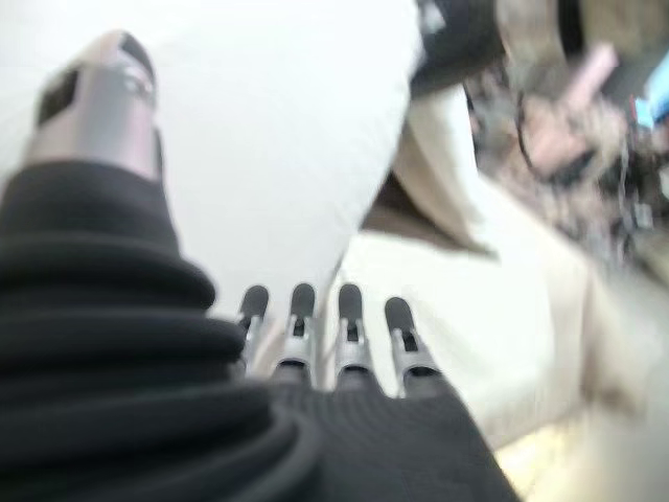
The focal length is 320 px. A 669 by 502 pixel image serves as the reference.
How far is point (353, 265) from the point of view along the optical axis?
1.232ft

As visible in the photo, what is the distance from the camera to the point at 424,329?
1.475ft
